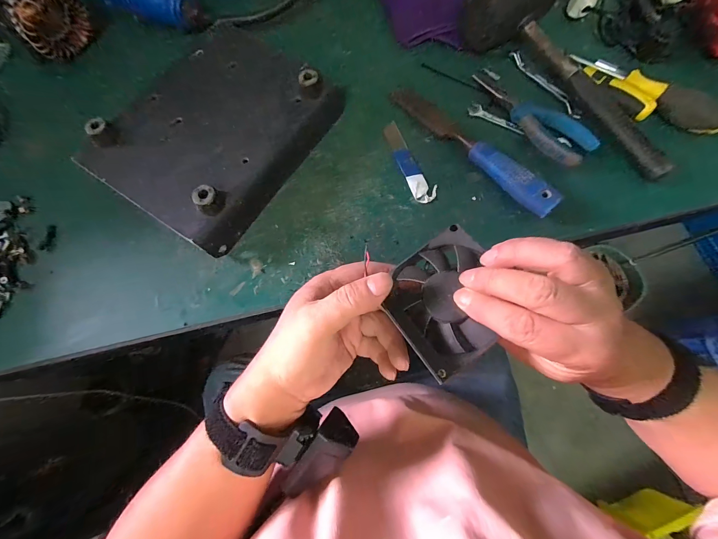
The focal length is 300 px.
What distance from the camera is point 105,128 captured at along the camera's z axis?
11.88 inches

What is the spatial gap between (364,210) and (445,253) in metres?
0.136

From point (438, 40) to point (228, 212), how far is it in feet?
1.140

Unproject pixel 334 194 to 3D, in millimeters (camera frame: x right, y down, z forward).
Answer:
(-27, -83, 337)

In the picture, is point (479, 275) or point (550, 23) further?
point (550, 23)

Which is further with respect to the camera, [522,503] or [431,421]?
[431,421]

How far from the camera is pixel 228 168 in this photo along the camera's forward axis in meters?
0.301

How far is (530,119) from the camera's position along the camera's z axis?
33.9 centimetres

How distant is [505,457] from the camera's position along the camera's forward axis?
26.1 cm

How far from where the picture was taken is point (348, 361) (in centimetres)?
24.3

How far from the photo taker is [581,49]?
0.405 metres

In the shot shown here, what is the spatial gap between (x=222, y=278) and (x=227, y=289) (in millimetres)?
13

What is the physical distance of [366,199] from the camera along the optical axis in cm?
33.4

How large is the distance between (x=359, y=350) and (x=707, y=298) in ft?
5.178

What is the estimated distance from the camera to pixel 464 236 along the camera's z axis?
8.47 inches

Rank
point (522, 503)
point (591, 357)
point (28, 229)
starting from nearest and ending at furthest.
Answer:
point (591, 357) < point (522, 503) < point (28, 229)

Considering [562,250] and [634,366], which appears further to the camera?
[634,366]

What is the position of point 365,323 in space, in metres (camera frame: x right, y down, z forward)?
(0.005, 0.043, 0.245)

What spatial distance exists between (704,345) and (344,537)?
1.066 metres

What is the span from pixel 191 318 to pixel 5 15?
394mm

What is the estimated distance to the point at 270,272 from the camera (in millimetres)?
314

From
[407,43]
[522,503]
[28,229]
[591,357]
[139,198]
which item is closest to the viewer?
[591,357]

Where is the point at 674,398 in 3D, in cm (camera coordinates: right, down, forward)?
(21.7, 8.9, 21.0)
